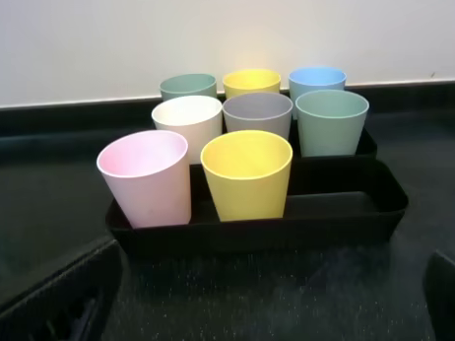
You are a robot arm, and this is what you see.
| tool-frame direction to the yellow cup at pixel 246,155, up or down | Down. |
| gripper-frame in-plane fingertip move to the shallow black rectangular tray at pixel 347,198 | 83 millimetres to the right, 112 millimetres down. |
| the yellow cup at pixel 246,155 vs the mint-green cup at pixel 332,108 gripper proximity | The yellow cup. |
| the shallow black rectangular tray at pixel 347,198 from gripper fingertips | 266 millimetres. |
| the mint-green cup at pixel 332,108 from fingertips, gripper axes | 68 millimetres to the right, 32 millimetres down, 289 millimetres forward. |
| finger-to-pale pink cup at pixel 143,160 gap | 237 millimetres. |
